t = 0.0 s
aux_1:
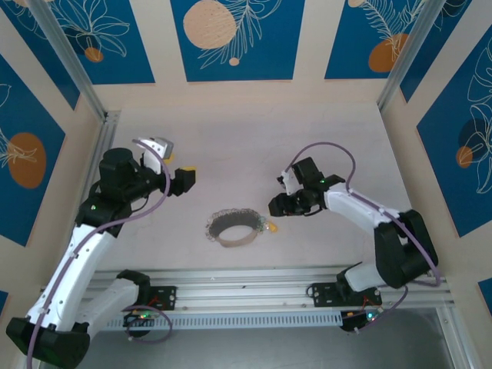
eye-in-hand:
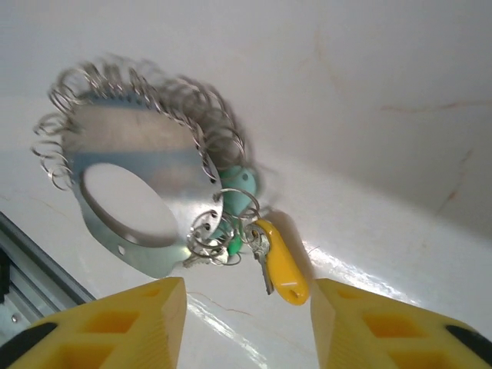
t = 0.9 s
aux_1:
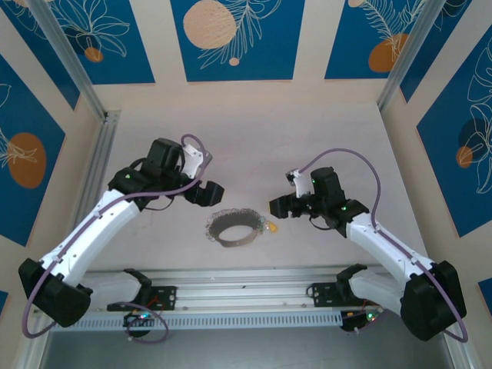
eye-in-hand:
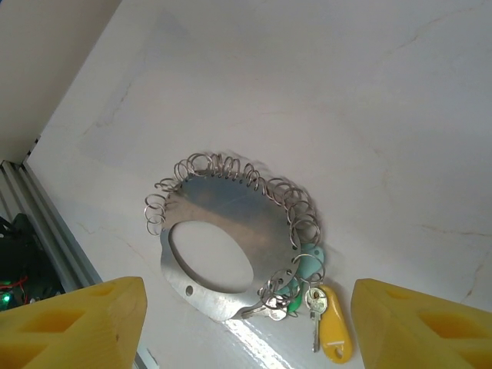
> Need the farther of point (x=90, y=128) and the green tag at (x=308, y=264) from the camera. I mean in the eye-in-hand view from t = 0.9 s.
Point (x=90, y=128)
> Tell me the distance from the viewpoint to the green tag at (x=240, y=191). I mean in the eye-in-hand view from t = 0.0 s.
Around 15.0 cm
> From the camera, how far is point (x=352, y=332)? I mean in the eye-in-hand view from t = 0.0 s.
Around 6.2 cm
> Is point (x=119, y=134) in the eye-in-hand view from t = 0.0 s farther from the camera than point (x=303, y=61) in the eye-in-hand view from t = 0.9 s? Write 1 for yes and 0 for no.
0
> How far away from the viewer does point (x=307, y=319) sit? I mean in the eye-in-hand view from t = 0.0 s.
Around 15.9 cm
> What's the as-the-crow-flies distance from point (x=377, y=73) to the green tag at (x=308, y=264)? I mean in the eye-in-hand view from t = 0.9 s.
Around 16.3 cm
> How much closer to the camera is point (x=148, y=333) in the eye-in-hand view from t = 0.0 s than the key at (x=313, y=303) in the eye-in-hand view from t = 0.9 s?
14.6 cm
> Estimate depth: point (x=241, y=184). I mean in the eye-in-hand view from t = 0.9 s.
Around 27.4 cm
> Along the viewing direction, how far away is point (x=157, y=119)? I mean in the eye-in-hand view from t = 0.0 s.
Around 18.2 cm
